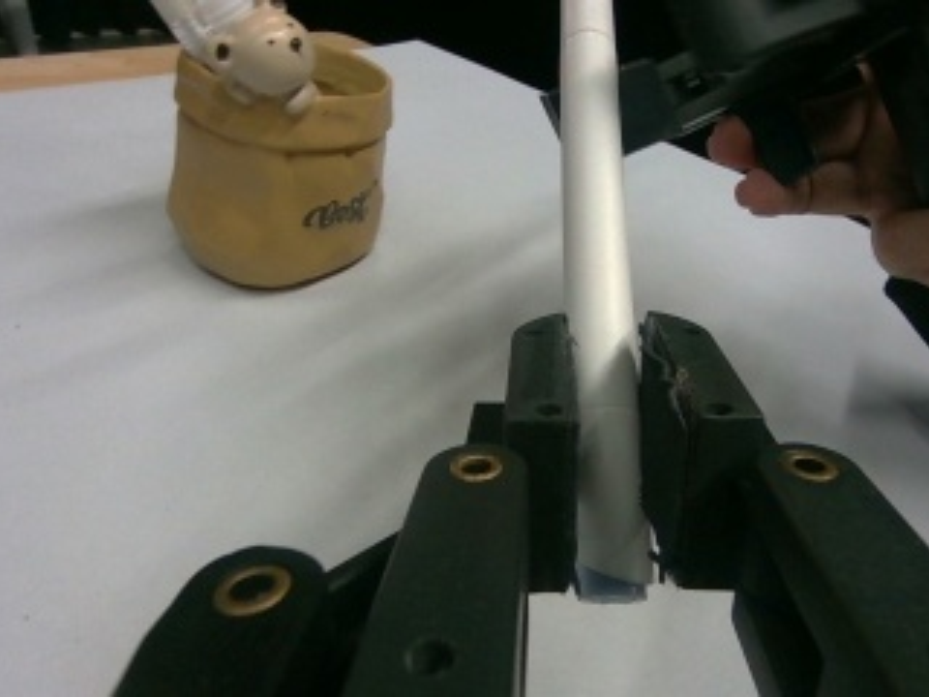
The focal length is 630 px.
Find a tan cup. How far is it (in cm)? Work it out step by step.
Pixel: (274, 207)
Edges: (175, 161), (381, 161)
Size in the image = 381 − 175 = 206 px
True size ≈ 7.5 cm
Distance from the camera = focal length × true size / size in the image = 630 × 7.5 / 206 = 22.9 cm
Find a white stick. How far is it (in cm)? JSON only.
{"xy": [611, 530], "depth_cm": 8.6}
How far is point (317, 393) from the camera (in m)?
0.218
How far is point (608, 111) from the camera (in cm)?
12.0
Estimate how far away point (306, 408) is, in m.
0.212
